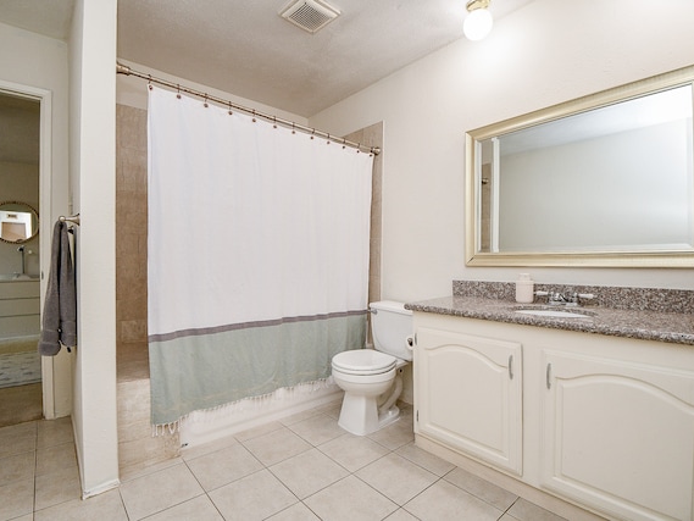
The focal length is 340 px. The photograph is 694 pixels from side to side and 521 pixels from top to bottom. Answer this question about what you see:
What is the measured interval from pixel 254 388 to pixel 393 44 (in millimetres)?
2310

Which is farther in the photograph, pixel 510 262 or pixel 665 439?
pixel 510 262

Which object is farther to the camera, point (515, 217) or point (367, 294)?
point (367, 294)

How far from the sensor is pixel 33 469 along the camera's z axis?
161 centimetres

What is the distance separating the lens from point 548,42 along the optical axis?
1.82 m

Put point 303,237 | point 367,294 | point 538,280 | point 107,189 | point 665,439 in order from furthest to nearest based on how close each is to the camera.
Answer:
point 367,294, point 303,237, point 538,280, point 107,189, point 665,439

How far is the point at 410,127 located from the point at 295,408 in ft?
6.86

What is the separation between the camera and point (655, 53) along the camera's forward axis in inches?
60.9

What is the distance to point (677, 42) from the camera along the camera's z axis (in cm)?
150

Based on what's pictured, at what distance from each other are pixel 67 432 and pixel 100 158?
169 cm

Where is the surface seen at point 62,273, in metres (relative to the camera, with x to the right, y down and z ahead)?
(-1.33, 0.06, 1.54)

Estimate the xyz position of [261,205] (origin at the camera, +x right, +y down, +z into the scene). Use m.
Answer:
(-0.52, -0.33, 2.05)

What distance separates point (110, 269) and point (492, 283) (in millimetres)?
1967

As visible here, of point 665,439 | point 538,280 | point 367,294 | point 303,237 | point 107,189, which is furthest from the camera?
point 367,294

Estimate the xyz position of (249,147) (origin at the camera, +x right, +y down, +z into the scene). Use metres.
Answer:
(-0.58, -0.67, 2.00)

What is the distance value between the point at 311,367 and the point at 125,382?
1097 mm

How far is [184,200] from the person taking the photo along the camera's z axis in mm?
1754

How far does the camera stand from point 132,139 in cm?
243

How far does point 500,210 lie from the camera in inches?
80.8

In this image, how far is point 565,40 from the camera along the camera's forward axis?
177 cm

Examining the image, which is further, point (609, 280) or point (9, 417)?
point (9, 417)

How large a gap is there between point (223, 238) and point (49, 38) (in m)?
1.78

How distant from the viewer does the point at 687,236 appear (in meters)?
1.49
